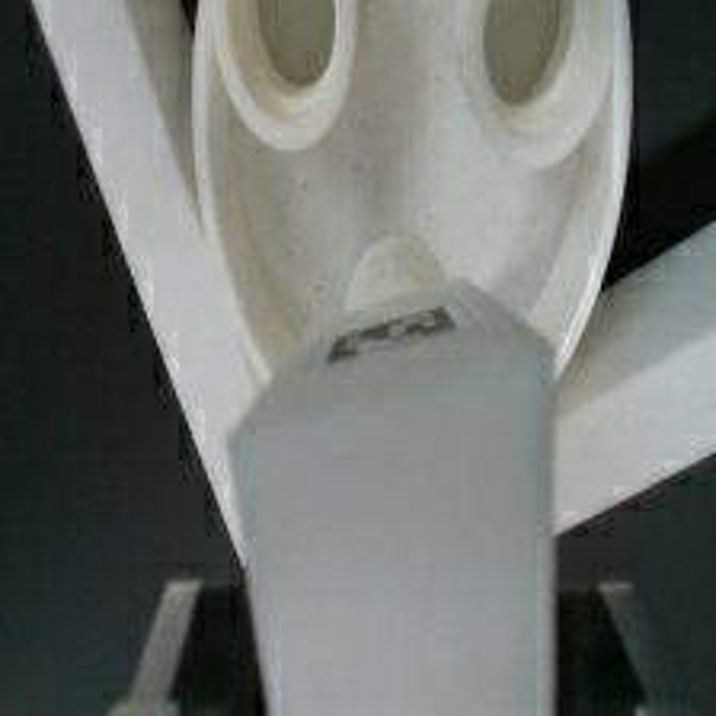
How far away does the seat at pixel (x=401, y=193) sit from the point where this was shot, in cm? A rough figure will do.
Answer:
14
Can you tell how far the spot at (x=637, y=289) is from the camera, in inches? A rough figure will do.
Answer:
6
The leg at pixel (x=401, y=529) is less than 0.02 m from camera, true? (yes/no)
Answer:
no
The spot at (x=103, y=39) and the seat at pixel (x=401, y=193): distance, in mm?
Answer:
77
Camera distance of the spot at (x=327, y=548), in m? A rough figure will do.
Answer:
0.05
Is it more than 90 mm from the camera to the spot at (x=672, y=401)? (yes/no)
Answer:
yes
